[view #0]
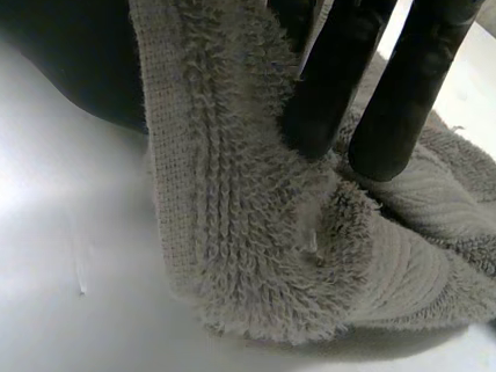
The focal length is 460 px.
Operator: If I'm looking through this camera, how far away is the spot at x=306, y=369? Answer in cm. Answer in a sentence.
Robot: The distance from the camera to the spot at x=306, y=369 is 22.4cm.
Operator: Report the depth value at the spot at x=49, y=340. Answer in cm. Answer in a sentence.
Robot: The spot at x=49, y=340 is at a depth of 19.4cm.
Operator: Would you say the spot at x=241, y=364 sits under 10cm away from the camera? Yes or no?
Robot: No.
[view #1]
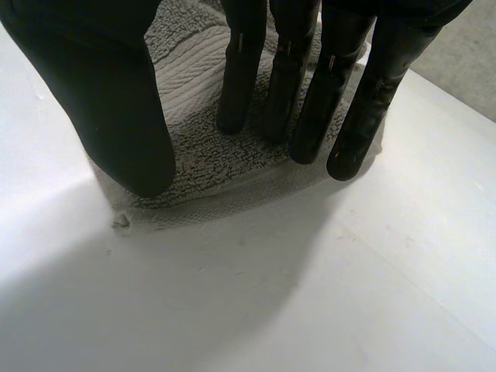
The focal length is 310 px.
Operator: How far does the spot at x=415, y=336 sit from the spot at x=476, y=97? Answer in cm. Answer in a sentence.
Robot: Measured point to point, the spot at x=476, y=97 and the spot at x=415, y=336 are 50.3cm apart.
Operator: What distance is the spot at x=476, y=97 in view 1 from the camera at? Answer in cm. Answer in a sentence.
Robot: Looking through the camera, the spot at x=476, y=97 in view 1 is about 53.9cm away.
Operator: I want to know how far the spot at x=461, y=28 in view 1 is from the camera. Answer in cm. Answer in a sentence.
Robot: The depth of the spot at x=461, y=28 in view 1 is 51.7cm.
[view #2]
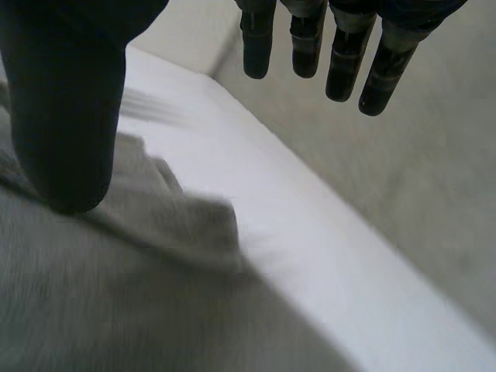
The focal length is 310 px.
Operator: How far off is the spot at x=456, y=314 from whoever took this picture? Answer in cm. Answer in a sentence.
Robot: The estimated depth of the spot at x=456, y=314 from the camera is 52.3cm.
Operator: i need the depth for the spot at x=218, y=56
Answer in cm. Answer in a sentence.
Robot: The spot at x=218, y=56 is at a depth of 88.7cm.
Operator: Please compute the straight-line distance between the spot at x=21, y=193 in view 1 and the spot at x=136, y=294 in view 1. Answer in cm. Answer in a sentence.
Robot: The segment joining the spot at x=21, y=193 in view 1 and the spot at x=136, y=294 in view 1 has a length of 10.6cm.
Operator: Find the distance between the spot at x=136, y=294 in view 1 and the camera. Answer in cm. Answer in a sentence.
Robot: The photo places the spot at x=136, y=294 in view 1 at a depth of 18.8cm.
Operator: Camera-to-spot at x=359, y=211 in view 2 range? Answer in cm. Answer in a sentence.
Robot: The depth of the spot at x=359, y=211 in view 2 is 64.8cm.
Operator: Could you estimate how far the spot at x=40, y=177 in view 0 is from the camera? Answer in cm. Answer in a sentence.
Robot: The depth of the spot at x=40, y=177 in view 0 is 22.7cm.
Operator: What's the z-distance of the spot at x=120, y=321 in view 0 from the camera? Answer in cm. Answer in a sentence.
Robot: The photo places the spot at x=120, y=321 in view 0 at a depth of 20.6cm.
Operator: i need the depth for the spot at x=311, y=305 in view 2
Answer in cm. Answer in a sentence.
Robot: The spot at x=311, y=305 in view 2 appears at a camera distance of 33.9cm.
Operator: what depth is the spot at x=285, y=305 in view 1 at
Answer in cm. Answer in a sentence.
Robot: The depth of the spot at x=285, y=305 in view 1 is 21.0cm.
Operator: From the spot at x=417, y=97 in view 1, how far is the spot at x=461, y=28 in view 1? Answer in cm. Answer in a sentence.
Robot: The straight-line distance between the spot at x=417, y=97 in view 1 and the spot at x=461, y=28 in view 1 is 16.6cm.
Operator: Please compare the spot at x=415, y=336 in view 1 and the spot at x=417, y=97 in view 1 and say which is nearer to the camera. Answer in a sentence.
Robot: Of the two, the spot at x=415, y=336 in view 1 and the spot at x=417, y=97 in view 1, the one nearest the camera is the spot at x=415, y=336 in view 1.
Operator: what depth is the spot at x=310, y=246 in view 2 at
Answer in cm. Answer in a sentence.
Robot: The spot at x=310, y=246 in view 2 is at a depth of 43.0cm.
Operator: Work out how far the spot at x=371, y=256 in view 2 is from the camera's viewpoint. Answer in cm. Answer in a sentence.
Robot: Along the camera's viewing axis, the spot at x=371, y=256 in view 2 is 51.8cm out.
